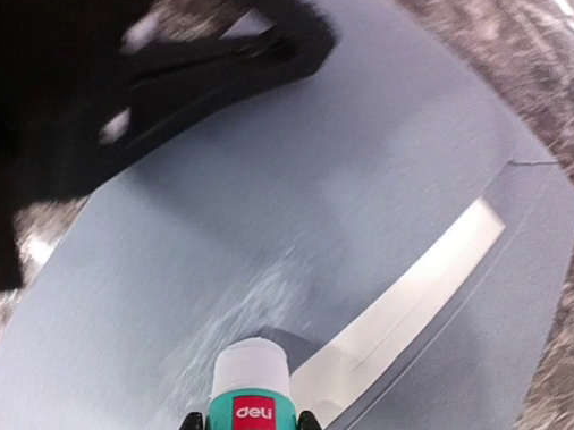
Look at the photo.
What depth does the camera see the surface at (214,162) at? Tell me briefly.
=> Maybe 11.0 cm.
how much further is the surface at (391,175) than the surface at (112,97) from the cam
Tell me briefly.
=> Just about 5.3 cm.
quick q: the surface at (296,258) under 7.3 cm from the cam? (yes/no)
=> No
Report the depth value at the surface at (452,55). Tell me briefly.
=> It's 11.3 cm away.
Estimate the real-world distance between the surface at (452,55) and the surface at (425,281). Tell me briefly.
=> About 7.3 cm, straight-line.
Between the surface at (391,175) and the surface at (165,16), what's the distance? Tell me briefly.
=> Looks like 8.6 cm.
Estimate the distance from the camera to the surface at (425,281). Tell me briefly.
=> Around 11.2 cm.
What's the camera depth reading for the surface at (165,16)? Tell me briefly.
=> Roughly 10.9 cm from the viewpoint.
